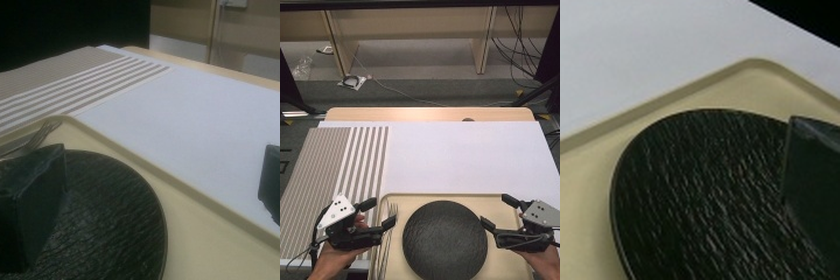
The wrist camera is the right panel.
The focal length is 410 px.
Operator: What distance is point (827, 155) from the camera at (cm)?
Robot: around 9.2 cm
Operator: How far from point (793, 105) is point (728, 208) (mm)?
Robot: around 176 mm
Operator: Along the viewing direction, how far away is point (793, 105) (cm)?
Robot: around 41.7 cm
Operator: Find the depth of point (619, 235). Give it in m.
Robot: around 0.211 m
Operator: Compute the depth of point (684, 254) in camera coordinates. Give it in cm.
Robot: around 23.3 cm
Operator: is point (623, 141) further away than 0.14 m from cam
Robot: yep
